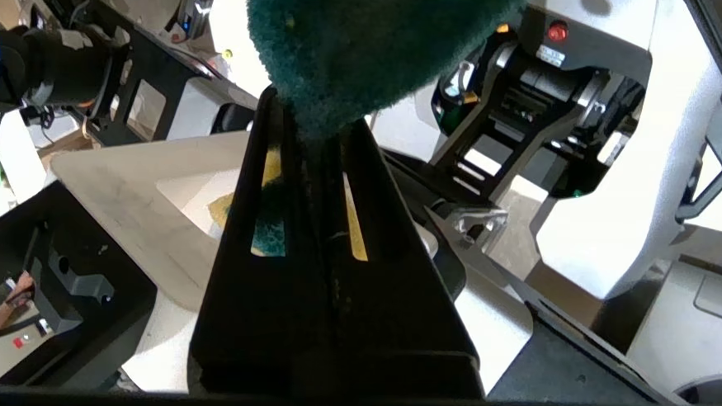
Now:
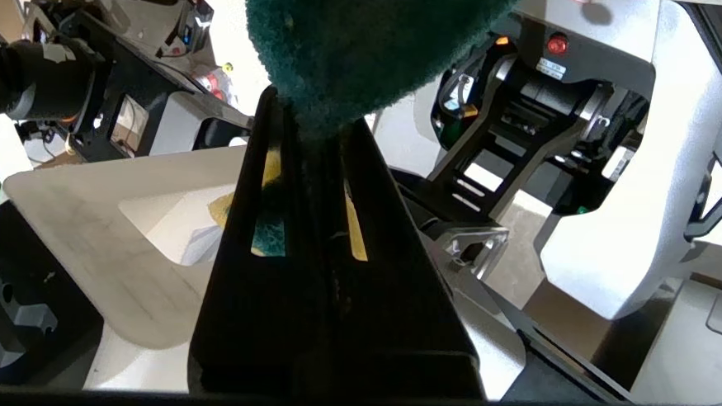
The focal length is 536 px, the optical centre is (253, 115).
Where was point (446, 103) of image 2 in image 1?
[447, 89]
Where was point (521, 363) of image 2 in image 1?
[529, 331]
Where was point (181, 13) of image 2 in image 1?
[180, 0]
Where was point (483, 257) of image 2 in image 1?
[484, 237]
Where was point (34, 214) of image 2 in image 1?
[82, 192]
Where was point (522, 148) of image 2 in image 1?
[521, 133]
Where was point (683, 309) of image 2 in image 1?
[672, 289]
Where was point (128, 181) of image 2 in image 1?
[162, 161]
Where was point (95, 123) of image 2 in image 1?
[111, 108]
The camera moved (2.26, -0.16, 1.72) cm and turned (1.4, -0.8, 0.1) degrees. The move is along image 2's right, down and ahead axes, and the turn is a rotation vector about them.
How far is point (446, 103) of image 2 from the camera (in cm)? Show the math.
Same point in image 1: (447, 89)
Lens distortion: small
Corrected for the turn = (447, 89) rotated by (-1.4, 0.8, -0.1) degrees = (455, 102)
Disparity in x = 455 - 446 = 9 px, too small to triangulate
Depth by eye: about 101.5 cm
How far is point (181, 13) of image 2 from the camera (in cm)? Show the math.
Same point in image 1: (180, 0)
Lens distortion: small
Corrected for the turn = (180, 0) rotated by (-1.4, 0.8, -0.1) degrees = (188, 14)
Disparity in x = 188 - 181 = 7 px, too small to triangulate
Depth by eye: about 191.5 cm
